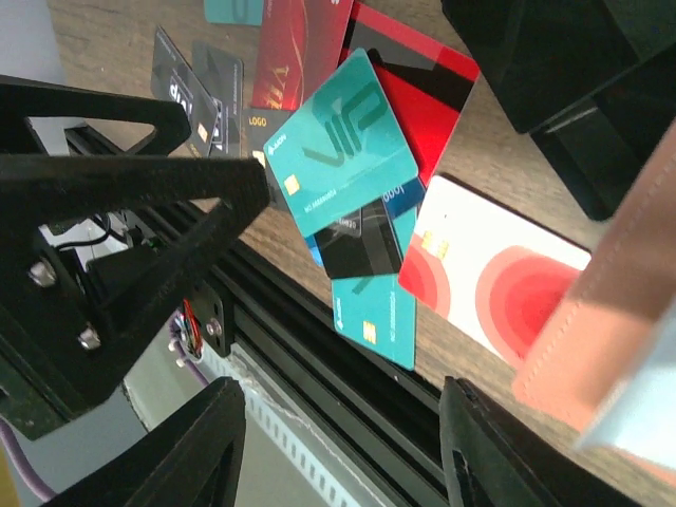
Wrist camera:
Prompt: How far are the tips of the gripper jaws from the thin card at (219, 69)? Answer in a sentence.
Response: The thin card at (219, 69) lies roughly 20.9 cm from the fingertips.

Prompt: camera view, up or down, to get the fingers pointed at the teal card at (339, 153)
Answer in a sentence.
Response: In image space, the end effector points at the teal card at (339, 153) after moving up.

Prompt: After going 7 cm forward, am I still short of the teal card at (339, 153)? Answer yes or no.
Response: yes

